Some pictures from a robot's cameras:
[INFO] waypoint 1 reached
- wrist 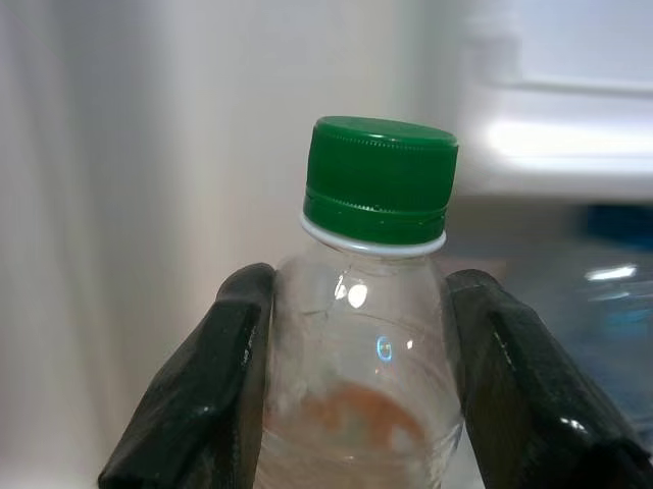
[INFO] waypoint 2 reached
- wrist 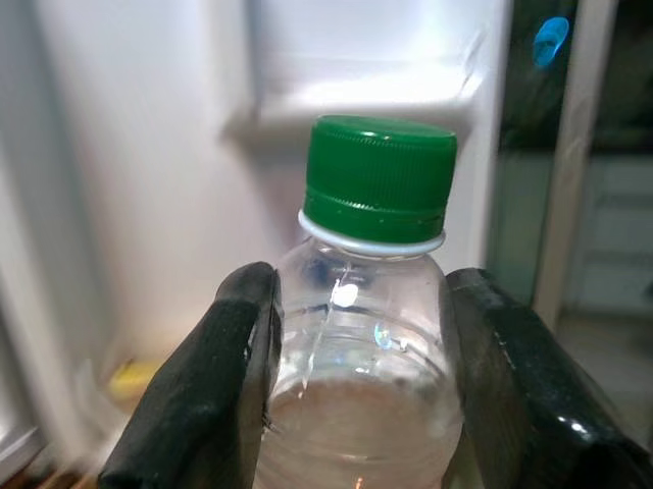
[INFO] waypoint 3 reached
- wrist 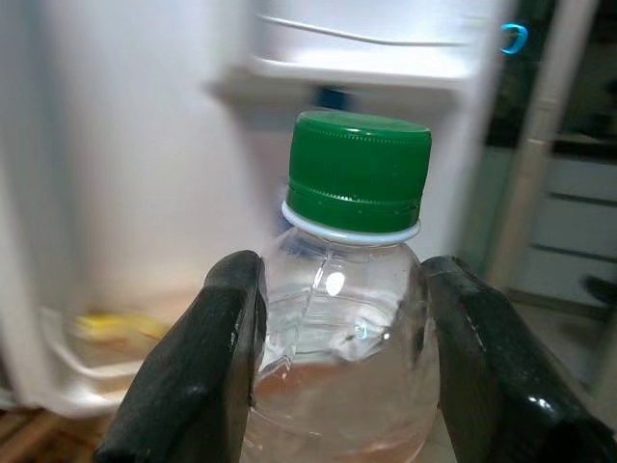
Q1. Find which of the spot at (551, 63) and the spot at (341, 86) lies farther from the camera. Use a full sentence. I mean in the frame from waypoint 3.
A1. In terms of distance to the camera, between the spot at (551, 63) and the spot at (341, 86) the larger belongs to the spot at (551, 63).

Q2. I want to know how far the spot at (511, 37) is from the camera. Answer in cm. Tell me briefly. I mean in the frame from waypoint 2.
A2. The scene depth at the spot at (511, 37) is 27.8 cm.

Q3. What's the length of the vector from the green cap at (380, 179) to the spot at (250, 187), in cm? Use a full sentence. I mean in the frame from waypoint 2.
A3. distance from the green cap at (380, 179) to the spot at (250, 187) is roughly 23.4 cm

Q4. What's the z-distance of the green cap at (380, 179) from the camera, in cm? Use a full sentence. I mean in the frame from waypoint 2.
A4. The estimated depth of the green cap at (380, 179) from the camera is 7.2 cm.

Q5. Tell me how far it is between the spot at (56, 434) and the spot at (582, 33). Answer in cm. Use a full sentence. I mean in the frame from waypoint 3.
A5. In the real scene, the spot at (56, 434) and the spot at (582, 33) are separated by 138.9 cm, point to point.

